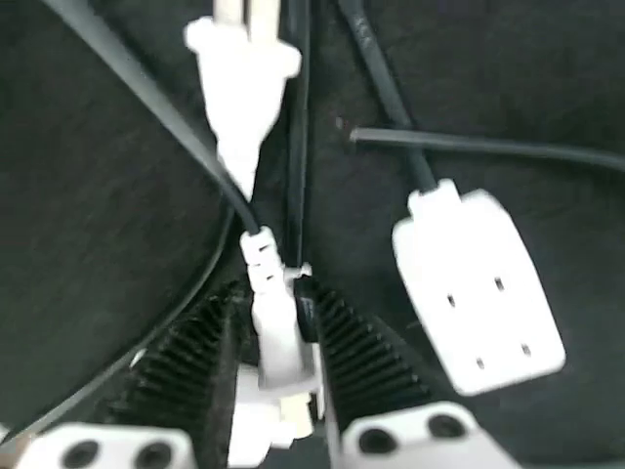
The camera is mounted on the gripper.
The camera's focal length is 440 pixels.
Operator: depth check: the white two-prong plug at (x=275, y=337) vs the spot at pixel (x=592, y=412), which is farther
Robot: The spot at pixel (x=592, y=412).
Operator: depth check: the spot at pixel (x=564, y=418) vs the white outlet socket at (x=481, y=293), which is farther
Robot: The spot at pixel (x=564, y=418).
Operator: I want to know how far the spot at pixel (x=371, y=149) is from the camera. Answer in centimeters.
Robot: 11.4cm.
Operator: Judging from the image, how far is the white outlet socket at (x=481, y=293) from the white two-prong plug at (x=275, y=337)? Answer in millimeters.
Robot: 55mm.
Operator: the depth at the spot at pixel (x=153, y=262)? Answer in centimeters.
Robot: 13.1cm.
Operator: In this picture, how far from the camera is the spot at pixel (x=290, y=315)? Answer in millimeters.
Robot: 120mm.
